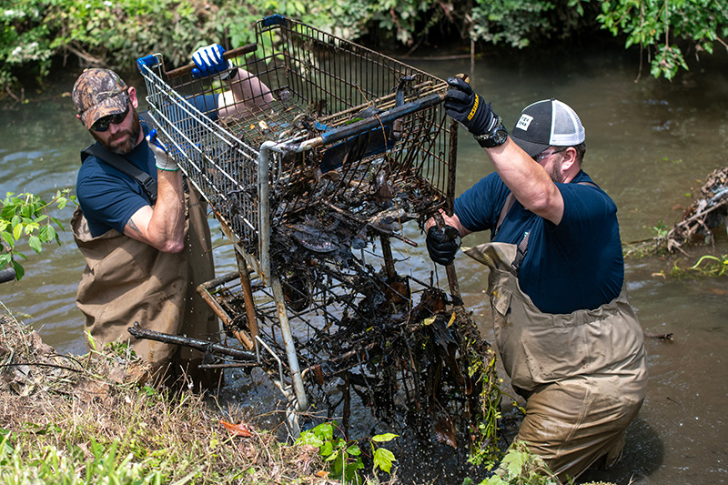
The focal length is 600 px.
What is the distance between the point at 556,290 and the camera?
2.72 meters

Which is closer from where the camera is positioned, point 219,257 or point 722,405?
point 722,405

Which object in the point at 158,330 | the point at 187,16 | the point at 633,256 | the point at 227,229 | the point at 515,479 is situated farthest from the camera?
the point at 187,16

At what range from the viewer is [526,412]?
294 centimetres

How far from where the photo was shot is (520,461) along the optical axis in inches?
92.1

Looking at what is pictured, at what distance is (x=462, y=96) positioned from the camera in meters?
2.31

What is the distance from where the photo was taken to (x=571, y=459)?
2.88m

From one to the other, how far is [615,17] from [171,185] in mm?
6250

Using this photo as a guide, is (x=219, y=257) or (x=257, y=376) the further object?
(x=219, y=257)

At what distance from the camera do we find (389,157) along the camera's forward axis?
2572mm

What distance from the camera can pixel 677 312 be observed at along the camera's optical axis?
4305mm

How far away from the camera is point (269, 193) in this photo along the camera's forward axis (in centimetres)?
230

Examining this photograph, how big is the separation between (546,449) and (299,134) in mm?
1854

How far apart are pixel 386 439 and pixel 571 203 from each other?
123 centimetres

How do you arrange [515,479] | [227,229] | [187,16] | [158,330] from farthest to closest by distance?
1. [187,16]
2. [158,330]
3. [227,229]
4. [515,479]

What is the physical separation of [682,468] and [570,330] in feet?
3.67

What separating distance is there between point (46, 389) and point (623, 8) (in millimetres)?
7171

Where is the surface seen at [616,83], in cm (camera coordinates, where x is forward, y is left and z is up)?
(864, -363, 229)

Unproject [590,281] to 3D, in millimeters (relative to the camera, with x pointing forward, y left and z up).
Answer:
(2689, -1013, -175)

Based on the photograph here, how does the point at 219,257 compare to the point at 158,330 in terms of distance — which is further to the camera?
the point at 219,257

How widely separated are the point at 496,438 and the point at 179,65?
8.21 metres

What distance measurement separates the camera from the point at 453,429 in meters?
2.93

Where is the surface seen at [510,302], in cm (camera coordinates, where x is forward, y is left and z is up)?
(286, -70, -29)
